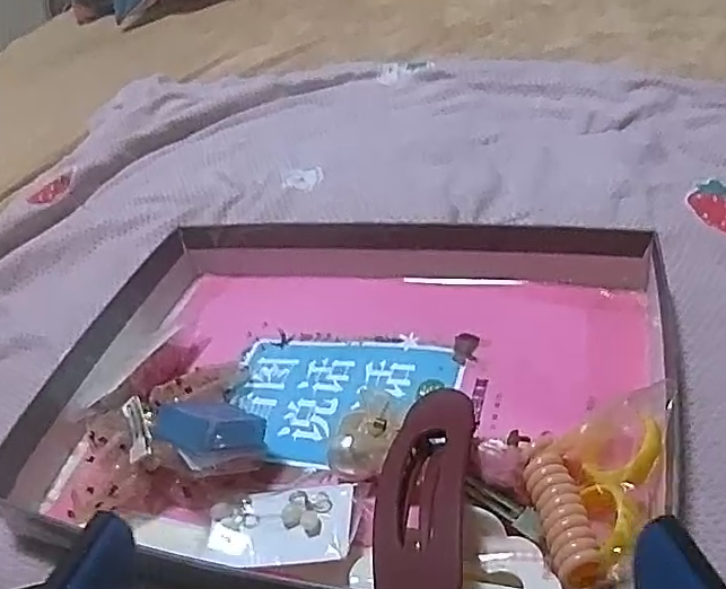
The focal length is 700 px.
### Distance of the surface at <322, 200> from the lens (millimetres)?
It's roughly 504 mm from the lens.

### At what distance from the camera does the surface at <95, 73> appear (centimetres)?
Roughly 105 cm.

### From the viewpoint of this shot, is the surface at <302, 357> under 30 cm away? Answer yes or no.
No

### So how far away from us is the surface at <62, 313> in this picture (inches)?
About 18 in.

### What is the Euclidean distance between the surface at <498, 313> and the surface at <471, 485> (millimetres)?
Around 139 mm, point to point.

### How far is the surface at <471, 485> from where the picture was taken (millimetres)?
Depth: 262 mm.

